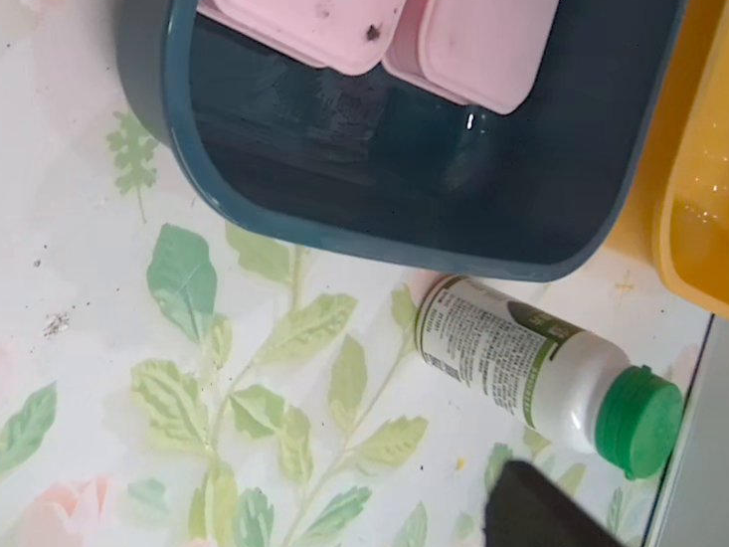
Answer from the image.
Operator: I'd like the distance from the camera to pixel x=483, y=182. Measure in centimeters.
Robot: I'd say 35.4 cm.
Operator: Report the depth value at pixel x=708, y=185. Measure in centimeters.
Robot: 55.9 cm.
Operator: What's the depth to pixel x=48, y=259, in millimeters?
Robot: About 224 mm.
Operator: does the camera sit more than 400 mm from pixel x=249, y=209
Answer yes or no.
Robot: no
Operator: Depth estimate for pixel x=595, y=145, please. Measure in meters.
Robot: Approximately 0.340 m.
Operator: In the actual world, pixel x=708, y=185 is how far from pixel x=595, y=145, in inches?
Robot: Around 10.1 in.
